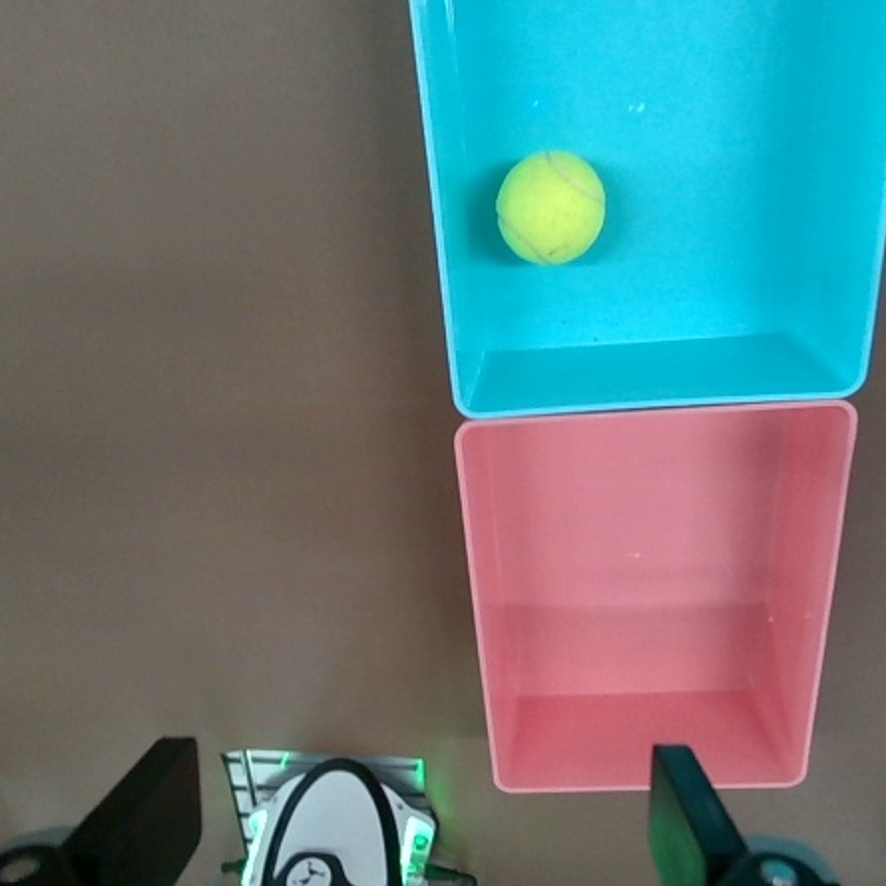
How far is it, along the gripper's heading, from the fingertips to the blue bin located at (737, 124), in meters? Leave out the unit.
0.336

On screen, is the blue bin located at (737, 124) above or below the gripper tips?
above

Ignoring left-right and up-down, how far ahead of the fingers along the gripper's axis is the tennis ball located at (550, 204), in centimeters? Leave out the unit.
30.4

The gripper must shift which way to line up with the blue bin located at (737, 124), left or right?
right

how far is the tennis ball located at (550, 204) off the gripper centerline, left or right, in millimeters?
right by 53

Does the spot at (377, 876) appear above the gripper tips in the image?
no

